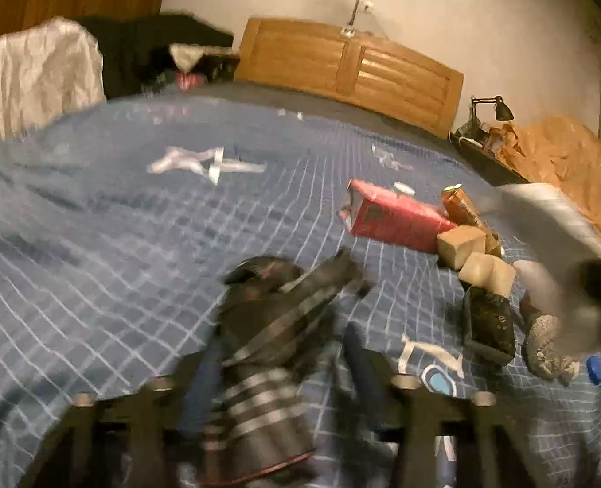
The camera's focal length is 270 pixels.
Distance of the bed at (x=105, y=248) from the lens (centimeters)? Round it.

about 16 cm

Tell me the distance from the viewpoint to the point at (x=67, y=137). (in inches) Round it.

about 13 in

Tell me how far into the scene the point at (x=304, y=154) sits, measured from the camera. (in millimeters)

about 457 mm

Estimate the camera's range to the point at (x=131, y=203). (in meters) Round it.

about 0.21 m

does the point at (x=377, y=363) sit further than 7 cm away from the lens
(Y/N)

Y

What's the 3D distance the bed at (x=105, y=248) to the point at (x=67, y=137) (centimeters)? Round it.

about 41 cm

